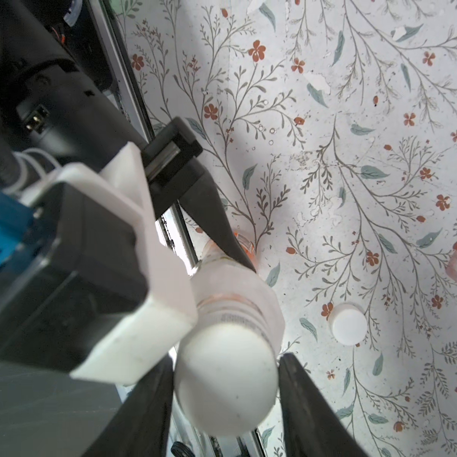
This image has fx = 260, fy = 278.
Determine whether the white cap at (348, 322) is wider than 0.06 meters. no
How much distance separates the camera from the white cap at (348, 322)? 280 millimeters from the camera.
